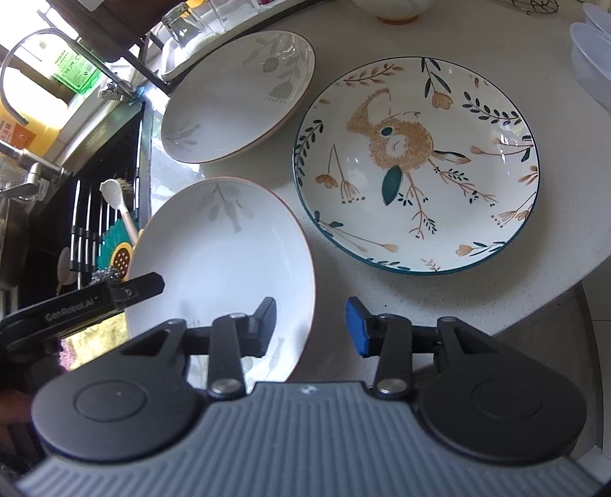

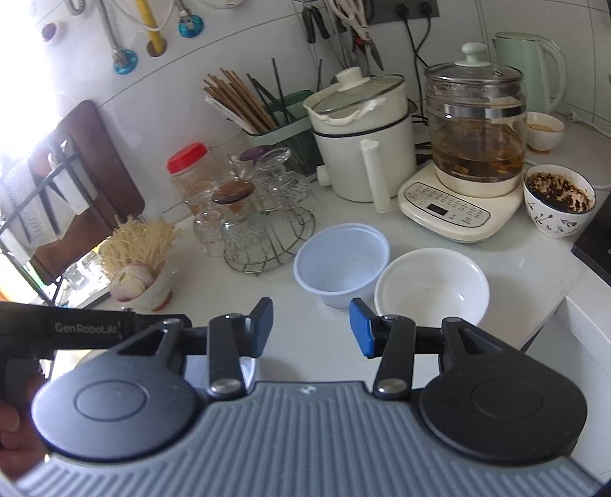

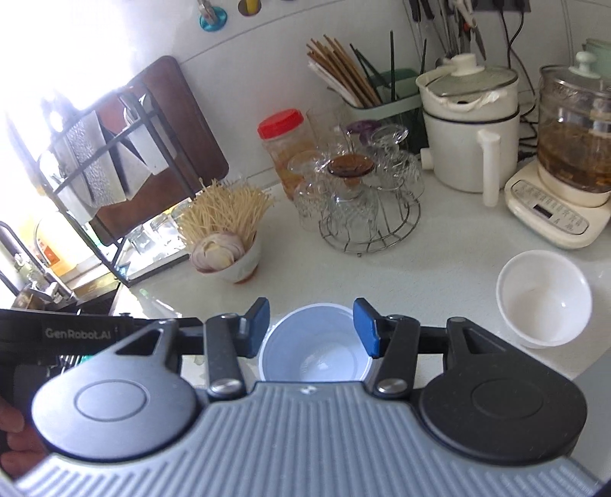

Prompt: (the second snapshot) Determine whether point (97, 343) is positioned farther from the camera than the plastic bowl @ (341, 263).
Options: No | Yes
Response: No

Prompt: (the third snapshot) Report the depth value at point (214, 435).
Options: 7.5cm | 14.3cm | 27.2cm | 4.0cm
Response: 4.0cm

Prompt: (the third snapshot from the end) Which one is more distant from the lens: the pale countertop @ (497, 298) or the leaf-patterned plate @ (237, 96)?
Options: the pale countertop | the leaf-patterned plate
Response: the leaf-patterned plate

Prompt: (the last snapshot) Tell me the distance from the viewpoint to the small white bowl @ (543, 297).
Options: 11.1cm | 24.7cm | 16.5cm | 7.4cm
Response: 24.7cm

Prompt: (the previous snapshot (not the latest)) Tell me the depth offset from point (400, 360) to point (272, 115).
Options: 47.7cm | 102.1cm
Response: 47.7cm

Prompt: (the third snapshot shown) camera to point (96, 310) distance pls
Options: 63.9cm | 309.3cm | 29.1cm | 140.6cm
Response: 63.9cm

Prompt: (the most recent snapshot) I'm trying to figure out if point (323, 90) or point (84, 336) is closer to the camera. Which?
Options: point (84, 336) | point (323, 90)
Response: point (84, 336)

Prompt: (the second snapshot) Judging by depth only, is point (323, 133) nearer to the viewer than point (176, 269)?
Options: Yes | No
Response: Yes

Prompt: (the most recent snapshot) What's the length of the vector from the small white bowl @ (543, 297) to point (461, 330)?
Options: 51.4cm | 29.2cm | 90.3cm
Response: 29.2cm

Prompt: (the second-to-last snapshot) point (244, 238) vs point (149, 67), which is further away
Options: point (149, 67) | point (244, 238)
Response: point (149, 67)

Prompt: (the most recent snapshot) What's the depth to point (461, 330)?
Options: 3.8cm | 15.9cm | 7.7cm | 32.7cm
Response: 7.7cm

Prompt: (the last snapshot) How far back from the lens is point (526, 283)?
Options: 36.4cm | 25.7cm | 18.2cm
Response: 25.7cm

